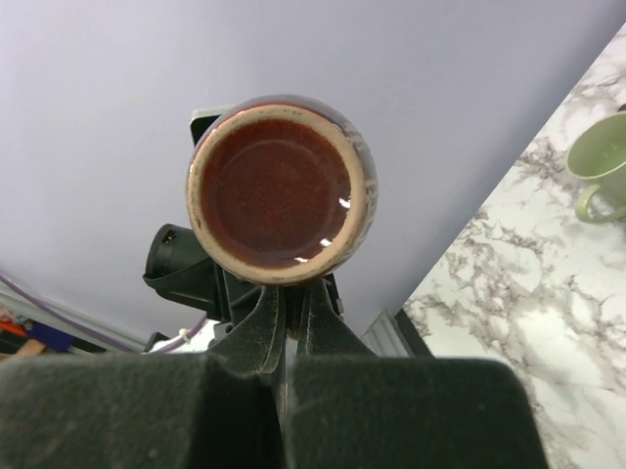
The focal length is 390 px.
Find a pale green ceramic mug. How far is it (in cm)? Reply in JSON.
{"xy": [597, 156], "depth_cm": 47.2}
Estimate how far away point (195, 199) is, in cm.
10.2
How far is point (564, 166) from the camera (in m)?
0.58
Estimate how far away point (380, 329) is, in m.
0.78
